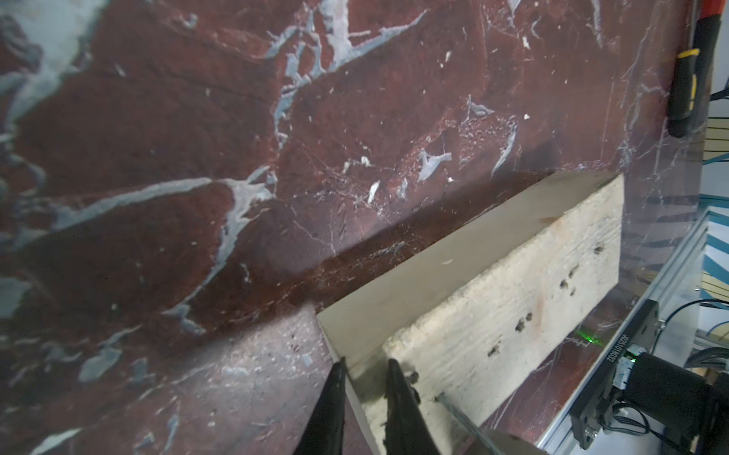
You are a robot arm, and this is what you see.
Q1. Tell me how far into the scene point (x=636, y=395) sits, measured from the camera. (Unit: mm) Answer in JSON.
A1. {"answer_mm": 288}

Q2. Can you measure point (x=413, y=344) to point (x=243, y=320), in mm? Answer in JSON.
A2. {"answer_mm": 70}

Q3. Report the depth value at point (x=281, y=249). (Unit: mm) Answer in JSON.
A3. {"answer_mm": 110}

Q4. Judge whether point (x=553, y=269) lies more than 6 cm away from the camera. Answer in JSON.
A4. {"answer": true}

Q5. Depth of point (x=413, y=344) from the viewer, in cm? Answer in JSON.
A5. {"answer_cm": 9.5}

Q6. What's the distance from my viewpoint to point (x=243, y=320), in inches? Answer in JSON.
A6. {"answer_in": 4.2}

